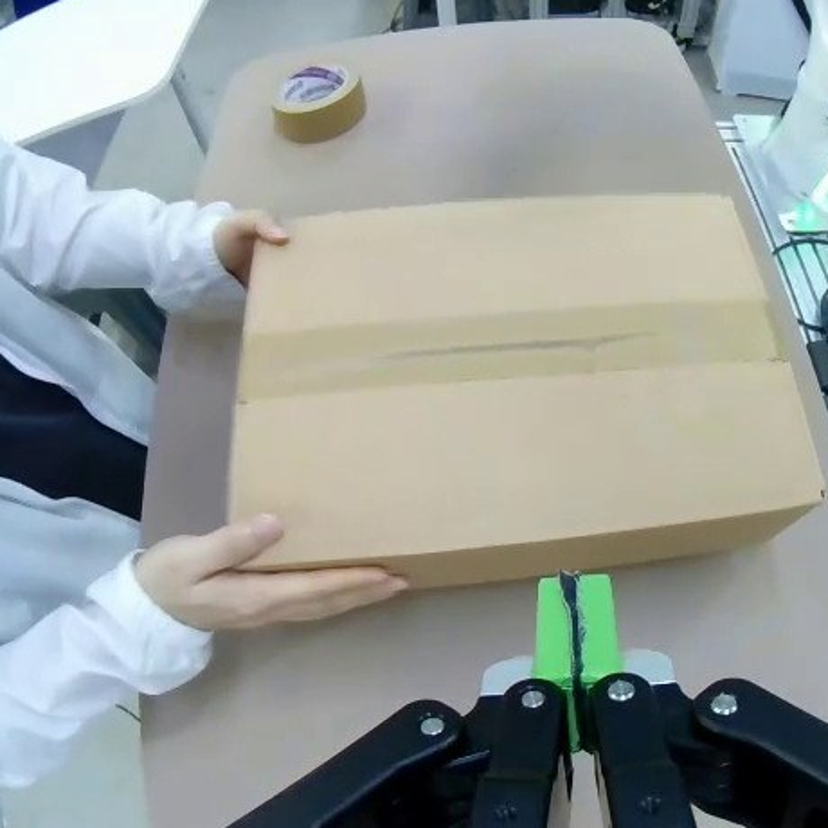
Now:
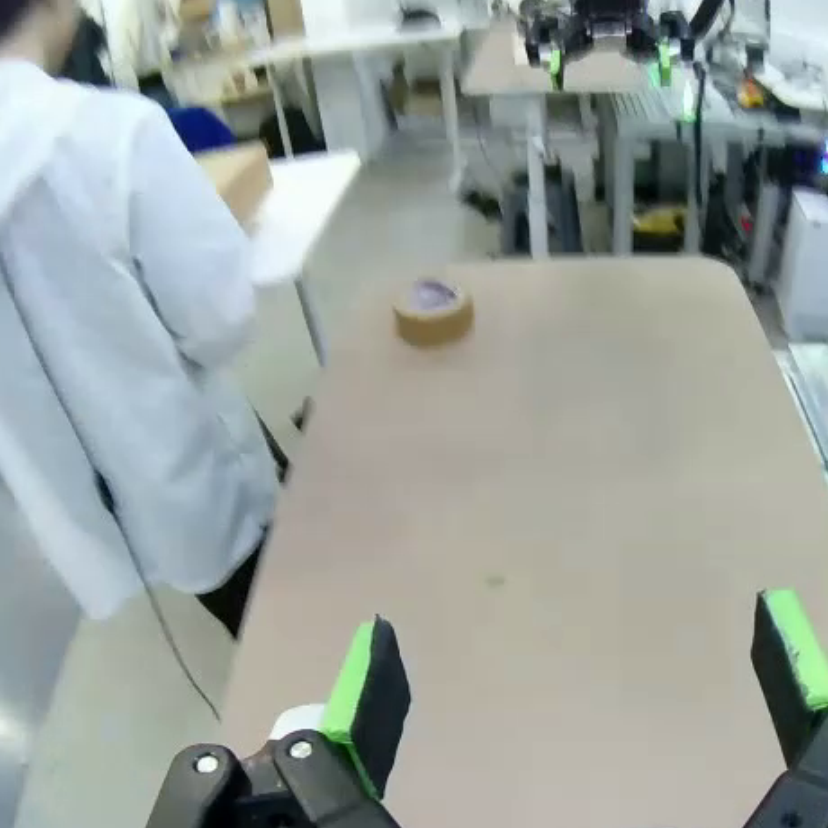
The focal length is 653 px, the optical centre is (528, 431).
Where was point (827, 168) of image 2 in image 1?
out of view
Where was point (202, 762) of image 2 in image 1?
on the gripper
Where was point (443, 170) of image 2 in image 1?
out of view
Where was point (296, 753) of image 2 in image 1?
on the gripper
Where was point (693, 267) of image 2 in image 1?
[623, 29]
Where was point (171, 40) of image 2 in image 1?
out of view
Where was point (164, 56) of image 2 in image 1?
out of view
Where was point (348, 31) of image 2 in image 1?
out of view
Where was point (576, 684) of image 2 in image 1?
hidden
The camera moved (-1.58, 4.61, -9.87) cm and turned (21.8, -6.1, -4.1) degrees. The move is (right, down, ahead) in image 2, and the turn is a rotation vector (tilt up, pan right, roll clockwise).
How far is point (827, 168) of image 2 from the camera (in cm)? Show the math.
In image 1: out of view, so can't triangulate
Depth by eye ≈ 231.5 cm
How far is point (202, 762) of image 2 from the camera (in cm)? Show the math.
In image 1: it moves with the camera, so can't triangulate
Depth by eye ≈ 8.7 cm
